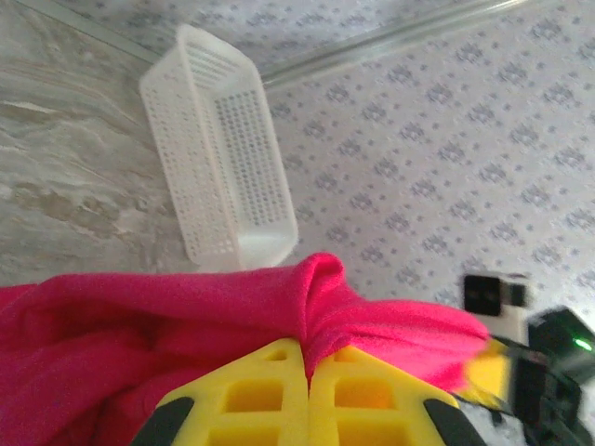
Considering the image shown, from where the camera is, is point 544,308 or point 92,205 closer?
point 92,205

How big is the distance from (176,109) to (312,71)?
379 mm

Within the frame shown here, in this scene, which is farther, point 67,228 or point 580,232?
point 580,232

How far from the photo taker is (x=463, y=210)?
71.8 centimetres

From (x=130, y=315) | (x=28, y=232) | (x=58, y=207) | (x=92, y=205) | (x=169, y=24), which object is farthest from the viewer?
(x=169, y=24)

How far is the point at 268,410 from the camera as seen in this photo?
0.071m

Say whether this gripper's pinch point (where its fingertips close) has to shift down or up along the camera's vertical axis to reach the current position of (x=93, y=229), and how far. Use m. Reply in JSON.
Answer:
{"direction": "up", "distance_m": 0.029}

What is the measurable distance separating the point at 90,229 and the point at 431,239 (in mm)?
604

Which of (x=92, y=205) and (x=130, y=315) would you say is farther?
(x=92, y=205)

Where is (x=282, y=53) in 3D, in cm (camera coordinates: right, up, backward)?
(-3.9, 33.2, -70.8)

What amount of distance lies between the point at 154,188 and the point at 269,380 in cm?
48.2

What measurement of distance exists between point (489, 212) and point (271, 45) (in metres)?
0.520

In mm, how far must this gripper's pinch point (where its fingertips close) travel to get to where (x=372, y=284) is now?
713

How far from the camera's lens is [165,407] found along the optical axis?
0.197 ft

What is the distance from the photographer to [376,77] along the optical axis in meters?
0.735

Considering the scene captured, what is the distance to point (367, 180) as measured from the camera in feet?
2.504

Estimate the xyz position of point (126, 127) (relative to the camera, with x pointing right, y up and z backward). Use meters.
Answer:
(-0.229, 0.125, -0.473)

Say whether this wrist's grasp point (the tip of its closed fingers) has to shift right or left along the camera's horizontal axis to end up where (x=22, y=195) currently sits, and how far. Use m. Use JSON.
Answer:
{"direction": "left", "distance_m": 0.256}

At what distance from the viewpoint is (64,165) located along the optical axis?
0.375 metres

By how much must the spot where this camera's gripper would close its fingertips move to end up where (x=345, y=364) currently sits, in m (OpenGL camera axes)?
(0.008, 0.006, 0.018)

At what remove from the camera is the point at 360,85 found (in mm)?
746

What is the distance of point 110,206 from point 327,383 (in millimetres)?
424

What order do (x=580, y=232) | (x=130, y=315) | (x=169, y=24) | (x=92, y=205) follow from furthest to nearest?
1. (x=580, y=232)
2. (x=169, y=24)
3. (x=92, y=205)
4. (x=130, y=315)

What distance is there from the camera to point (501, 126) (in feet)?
2.243

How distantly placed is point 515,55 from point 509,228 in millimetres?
320

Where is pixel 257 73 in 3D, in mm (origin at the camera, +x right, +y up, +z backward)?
(-83, 275, -667)

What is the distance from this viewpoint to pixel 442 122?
71.1 centimetres
